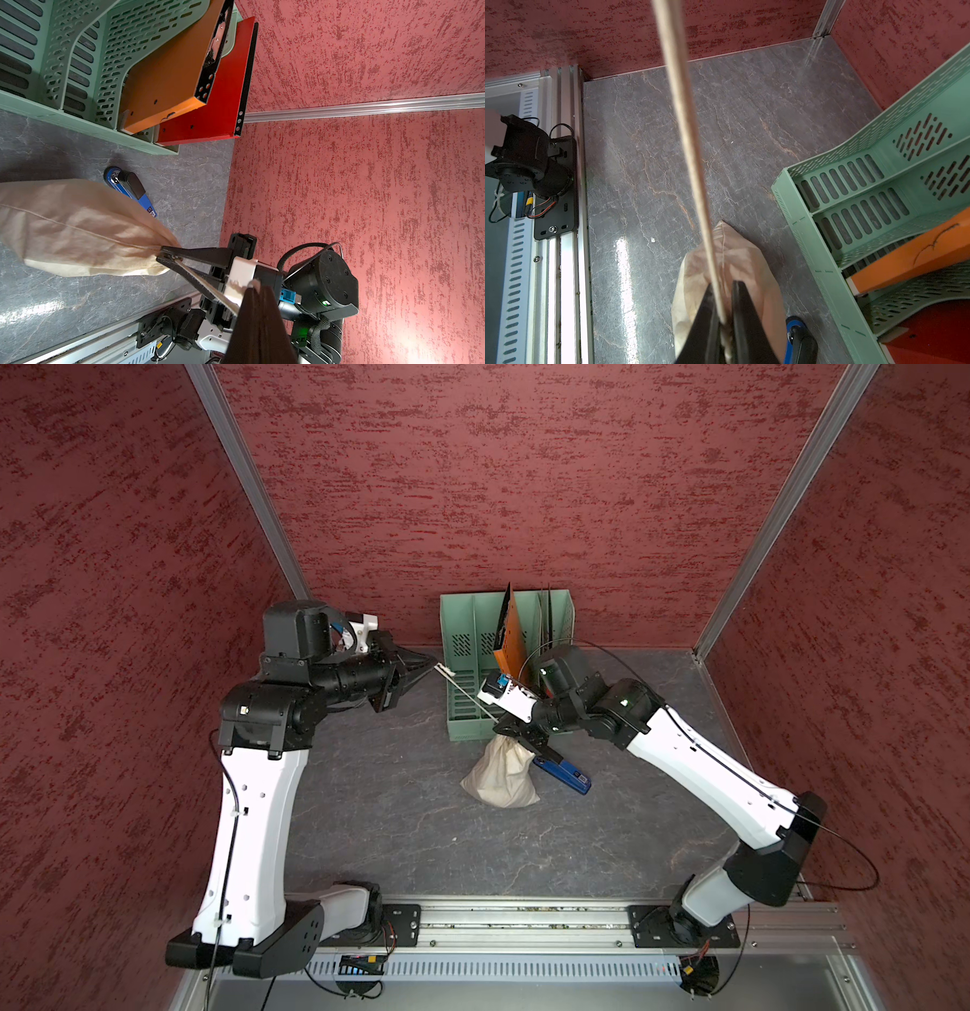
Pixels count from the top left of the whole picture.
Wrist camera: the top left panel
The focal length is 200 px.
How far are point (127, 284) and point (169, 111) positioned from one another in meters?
0.444

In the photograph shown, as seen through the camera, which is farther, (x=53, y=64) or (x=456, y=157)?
(x=456, y=157)

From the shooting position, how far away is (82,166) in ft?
1.433

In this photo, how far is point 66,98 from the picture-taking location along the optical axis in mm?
406

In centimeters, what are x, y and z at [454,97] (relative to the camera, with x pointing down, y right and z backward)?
(-27.5, 73.6, -64.6)

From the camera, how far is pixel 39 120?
0.376 m

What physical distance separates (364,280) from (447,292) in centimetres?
23.4

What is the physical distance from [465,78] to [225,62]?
74.1 cm

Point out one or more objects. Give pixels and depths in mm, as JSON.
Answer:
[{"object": "orange folder", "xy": [165, 75], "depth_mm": 344}, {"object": "red folder", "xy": [219, 95], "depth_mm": 391}]

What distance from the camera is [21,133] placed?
0.359 metres

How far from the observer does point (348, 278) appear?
249 mm

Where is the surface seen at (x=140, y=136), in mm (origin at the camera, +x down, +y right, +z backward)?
(-98, -230, -489)

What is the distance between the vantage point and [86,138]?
1.449 ft

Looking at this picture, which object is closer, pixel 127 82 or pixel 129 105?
pixel 129 105

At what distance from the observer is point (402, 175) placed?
699 mm

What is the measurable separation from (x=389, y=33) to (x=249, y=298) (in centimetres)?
67.4

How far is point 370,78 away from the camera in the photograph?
642mm

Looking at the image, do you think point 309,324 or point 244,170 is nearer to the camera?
point 309,324
